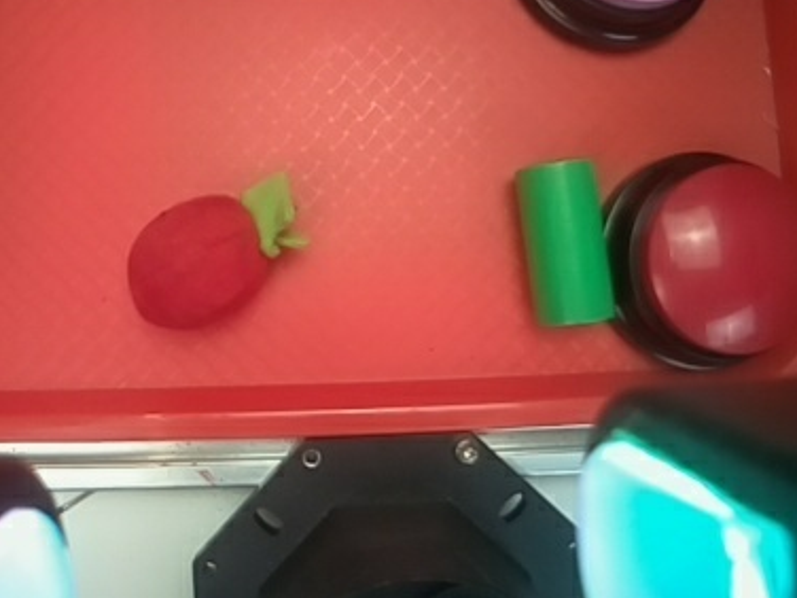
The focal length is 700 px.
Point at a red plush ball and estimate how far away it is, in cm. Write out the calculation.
Location: (202, 259)
Edge pixels: (131, 294), (257, 234)
Span in the image = √((257 − 131)² + (294 − 234)²) = 140 px
Actual span ≈ 5.3 cm
Distance = focal length × actual span ÷ span in the image = 700 × 5.3 ÷ 140 = 26.5 cm
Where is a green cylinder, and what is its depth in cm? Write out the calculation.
Location: (562, 242)
Edge pixels: (554, 162), (576, 326)
Span in the image = √((576 − 554)² + (326 − 162)²) = 165 px
Actual span ≈ 6.3 cm
Distance = focal length × actual span ÷ span in the image = 700 × 6.3 ÷ 165 = 26.7 cm
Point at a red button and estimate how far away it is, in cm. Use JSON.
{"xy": [723, 251], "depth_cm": 25.3}
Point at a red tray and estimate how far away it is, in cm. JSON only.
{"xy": [327, 47], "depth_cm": 29.4}
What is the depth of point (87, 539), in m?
0.281
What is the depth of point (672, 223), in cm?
25.7
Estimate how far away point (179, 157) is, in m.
0.289
